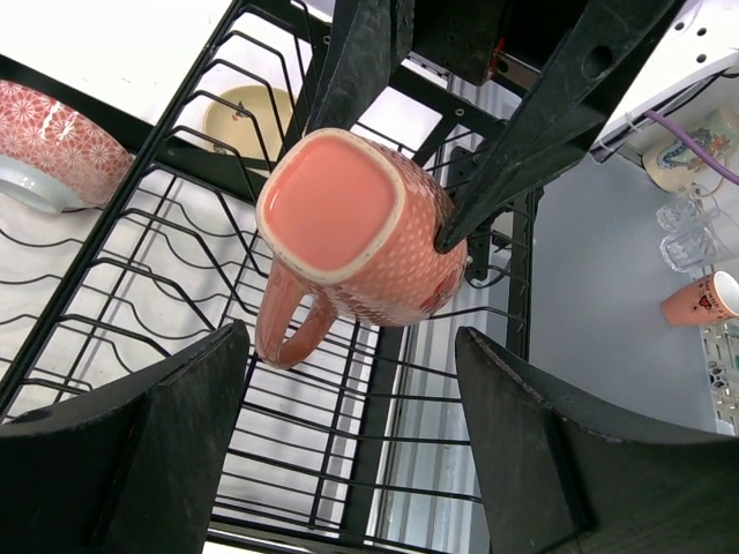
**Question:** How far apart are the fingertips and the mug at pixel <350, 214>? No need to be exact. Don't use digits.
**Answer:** Four centimetres.

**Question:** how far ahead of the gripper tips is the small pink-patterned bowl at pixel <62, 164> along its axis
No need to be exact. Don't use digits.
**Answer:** Eighteen centimetres.

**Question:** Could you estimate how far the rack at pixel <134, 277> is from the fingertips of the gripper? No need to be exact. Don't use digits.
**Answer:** Thirty-one centimetres.

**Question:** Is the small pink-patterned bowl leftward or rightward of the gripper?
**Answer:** Left.

